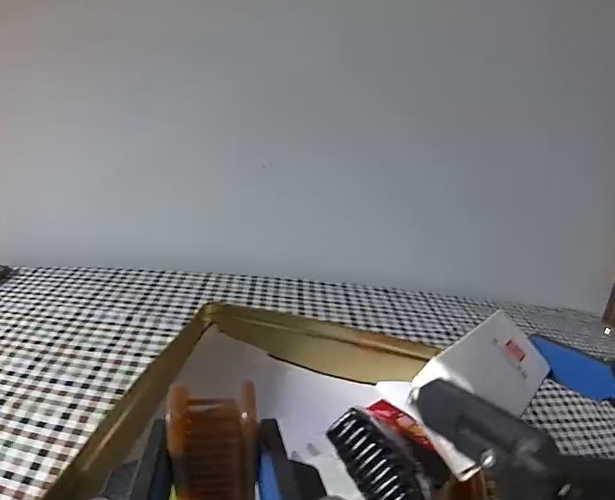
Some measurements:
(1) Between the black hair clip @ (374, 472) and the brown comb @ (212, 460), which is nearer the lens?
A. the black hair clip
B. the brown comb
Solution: B
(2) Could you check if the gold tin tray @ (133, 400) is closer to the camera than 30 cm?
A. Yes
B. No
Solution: A
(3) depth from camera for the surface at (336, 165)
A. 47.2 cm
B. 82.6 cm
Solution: A
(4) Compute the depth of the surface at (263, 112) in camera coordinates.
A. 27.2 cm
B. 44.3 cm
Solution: B
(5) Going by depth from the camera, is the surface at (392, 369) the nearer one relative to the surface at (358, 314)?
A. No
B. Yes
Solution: B
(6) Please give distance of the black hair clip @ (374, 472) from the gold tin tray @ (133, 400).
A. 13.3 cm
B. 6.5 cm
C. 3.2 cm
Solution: A
